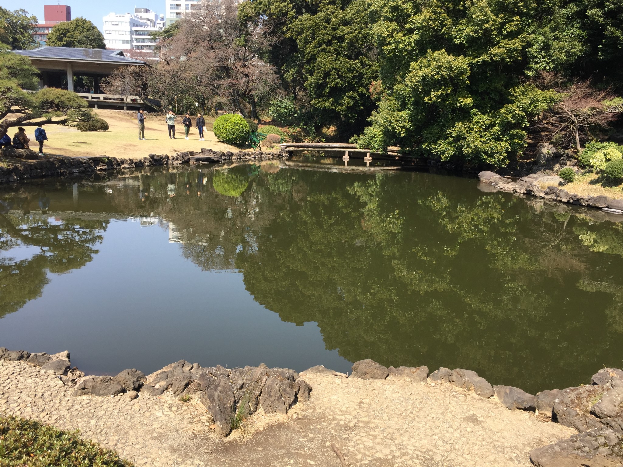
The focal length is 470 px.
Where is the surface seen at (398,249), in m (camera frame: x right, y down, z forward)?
(2.20, 0.40, 11.95)

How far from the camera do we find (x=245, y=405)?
498 cm

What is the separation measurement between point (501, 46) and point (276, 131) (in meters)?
17.5

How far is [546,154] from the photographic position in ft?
70.6

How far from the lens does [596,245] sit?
12.9m

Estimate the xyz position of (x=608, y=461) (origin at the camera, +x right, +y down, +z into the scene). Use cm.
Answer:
(255, 196, 407)

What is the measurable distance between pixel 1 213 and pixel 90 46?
159 ft

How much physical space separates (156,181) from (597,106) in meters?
18.3

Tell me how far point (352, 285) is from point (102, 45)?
59158 millimetres

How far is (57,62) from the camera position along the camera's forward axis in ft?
111

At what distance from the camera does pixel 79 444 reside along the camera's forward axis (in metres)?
3.74

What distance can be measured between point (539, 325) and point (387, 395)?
3922mm

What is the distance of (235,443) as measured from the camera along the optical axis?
4.63 metres

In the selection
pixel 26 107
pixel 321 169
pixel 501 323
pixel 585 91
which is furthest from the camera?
pixel 321 169

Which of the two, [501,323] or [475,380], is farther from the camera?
[501,323]

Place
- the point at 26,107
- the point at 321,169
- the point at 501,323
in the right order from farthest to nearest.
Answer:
the point at 321,169 → the point at 26,107 → the point at 501,323

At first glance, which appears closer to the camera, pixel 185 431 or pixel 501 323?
pixel 185 431

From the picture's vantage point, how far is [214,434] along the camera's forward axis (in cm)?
474

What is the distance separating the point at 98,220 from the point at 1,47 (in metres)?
7.90

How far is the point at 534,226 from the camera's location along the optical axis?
1475 centimetres

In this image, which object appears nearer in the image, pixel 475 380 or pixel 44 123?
pixel 475 380

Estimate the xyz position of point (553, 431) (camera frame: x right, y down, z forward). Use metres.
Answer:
(2.57, 2.11, 5.05)

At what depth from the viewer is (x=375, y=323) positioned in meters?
7.94
